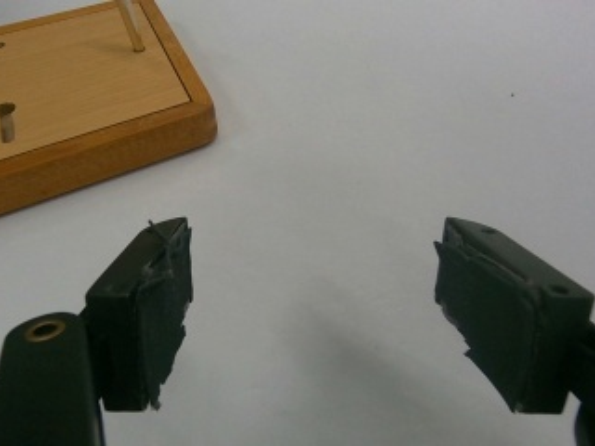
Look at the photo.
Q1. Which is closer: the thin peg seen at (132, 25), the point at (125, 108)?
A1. point at (125, 108)

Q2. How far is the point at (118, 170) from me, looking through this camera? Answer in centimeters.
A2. 17.5

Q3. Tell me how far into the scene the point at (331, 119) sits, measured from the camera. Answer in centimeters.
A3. 20.2

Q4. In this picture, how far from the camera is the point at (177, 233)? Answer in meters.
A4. 0.089

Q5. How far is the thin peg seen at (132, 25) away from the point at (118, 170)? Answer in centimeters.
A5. 8.3

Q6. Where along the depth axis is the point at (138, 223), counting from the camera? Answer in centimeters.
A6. 16.6

